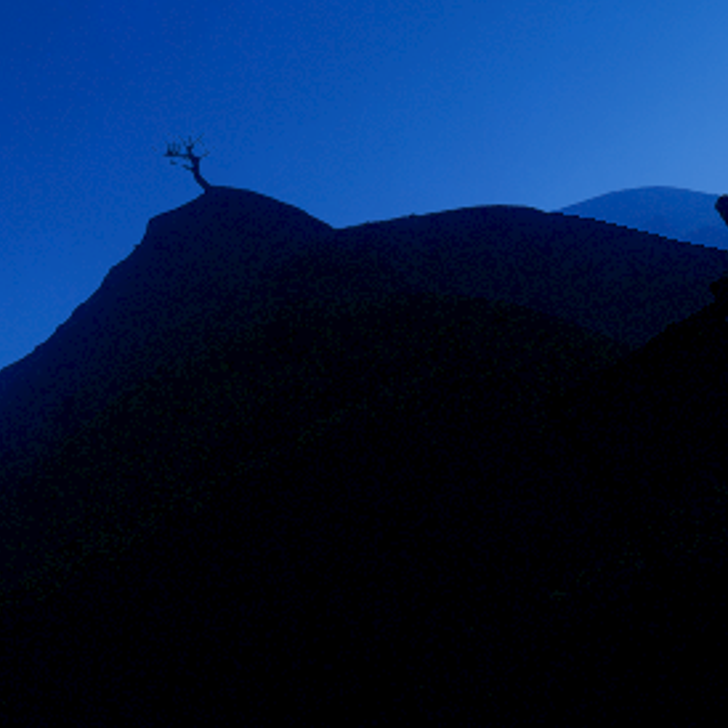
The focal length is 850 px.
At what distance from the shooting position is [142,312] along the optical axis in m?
38.9

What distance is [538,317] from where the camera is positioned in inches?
673

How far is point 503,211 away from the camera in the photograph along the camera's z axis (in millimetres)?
36706

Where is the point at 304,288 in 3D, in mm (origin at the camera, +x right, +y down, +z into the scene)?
(-1969, -2378, 26210)

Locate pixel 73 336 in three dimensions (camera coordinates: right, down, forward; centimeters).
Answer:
(-1502, -146, 4174)

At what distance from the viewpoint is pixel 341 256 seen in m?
29.7

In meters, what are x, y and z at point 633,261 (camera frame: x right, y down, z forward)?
(9.78, -4.04, 35.16)

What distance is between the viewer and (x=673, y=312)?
30.6 meters

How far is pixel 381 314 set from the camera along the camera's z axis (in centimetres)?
1830

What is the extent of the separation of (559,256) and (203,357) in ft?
65.6

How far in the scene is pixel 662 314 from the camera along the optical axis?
1194 inches

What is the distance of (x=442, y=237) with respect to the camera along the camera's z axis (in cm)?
3531

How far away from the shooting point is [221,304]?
28.2 meters
